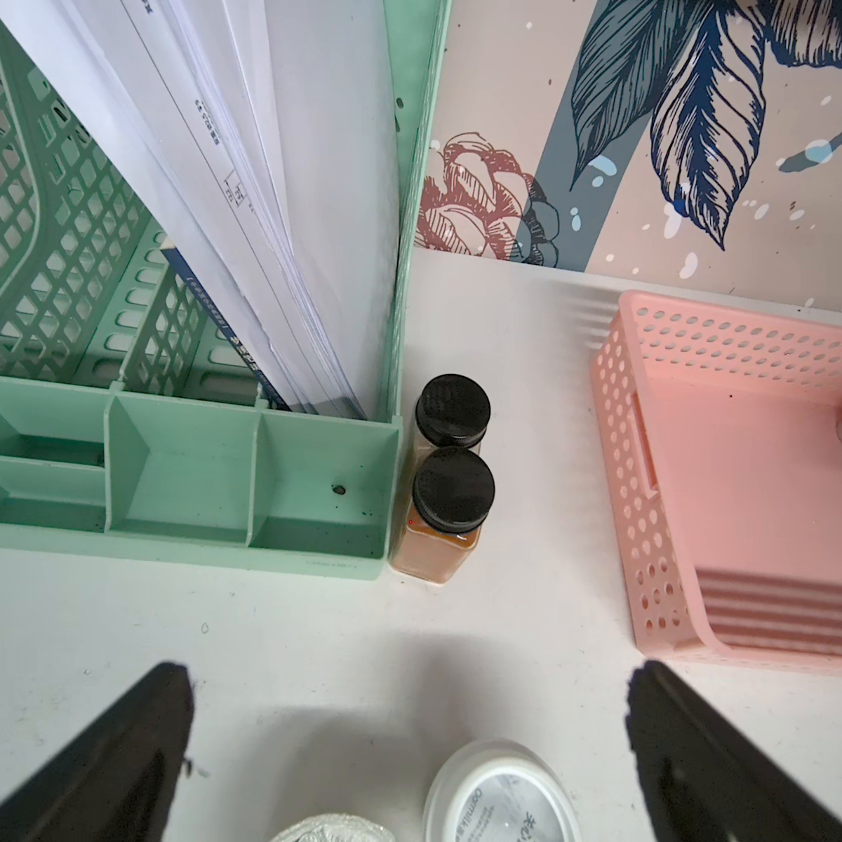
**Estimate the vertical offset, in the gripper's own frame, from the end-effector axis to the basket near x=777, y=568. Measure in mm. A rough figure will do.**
down: 179 mm

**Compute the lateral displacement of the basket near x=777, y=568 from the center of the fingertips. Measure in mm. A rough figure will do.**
right: 284 mm

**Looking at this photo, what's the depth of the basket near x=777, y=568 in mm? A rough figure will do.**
around 365 mm

